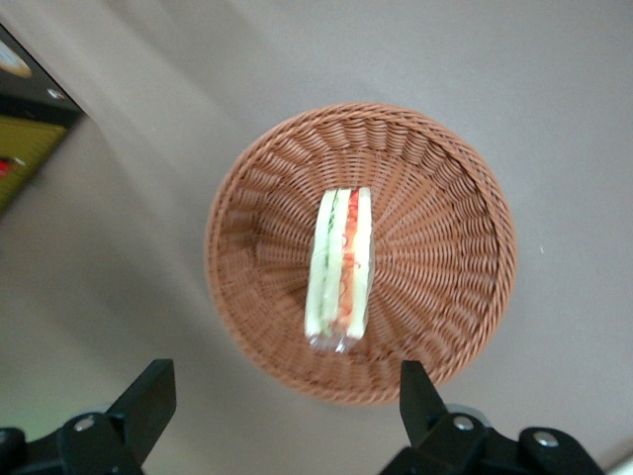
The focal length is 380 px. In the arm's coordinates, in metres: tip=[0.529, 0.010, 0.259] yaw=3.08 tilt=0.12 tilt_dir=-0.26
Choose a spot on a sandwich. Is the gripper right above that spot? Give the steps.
Sandwich: pixel (339, 269)
Going straight down, the gripper lands at: (325, 279)
Gap right in the picture ≈ 0.012 m
Gap up in the picture ≈ 0.007 m
Picture right, in the arm's axes = (cos(yaw), sin(yaw)) = (cos(3.08), sin(3.08)) = (-0.998, 0.062)
Picture up, in the arm's axes = (-sin(yaw), cos(yaw)) = (-0.062, -0.998)
Move = gap right * picture right + gap up * picture up = 0.012 * (-0.998, 0.062) + 0.007 * (-0.062, -0.998) = (-0.012, -0.006) m
Goal = tip + move = (0.529, 0.010) + (-0.012, -0.006) = (0.517, 0.004) m
Length of the move = sqrt((-0.012)^2 + (-0.006)^2) = 0.013 m
Lined up (within 0.02 m)? 0.013 < 0.02, so yes
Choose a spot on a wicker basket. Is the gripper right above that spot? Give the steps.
Wicker basket: pixel (450, 257)
Going straight down, the gripper lands at: (325, 279)
Gap right in the picture ≈ 0.121 m
Gap up in the picture ≈ 0.002 m
Picture right, in the arm's axes = (cos(yaw), sin(yaw)) = (cos(3.08), sin(3.08)) = (-0.998, 0.062)
Picture up, in the arm's axes = (-sin(yaw), cos(yaw)) = (-0.062, -0.998)
Move = gap right * picture right + gap up * picture up = 0.121 * (-0.998, 0.062) + 0.002 * (-0.062, -0.998) = (-0.121, 0.006) m
Goal = tip + move = (0.529, 0.010) + (-0.121, 0.006) = (0.408, 0.016) m
Length of the move = sqrt((-0.121)^2 + 0.006^2) = 0.121 m
Lined up (within 0.02 m)? 0.121 >= 0.02, so no
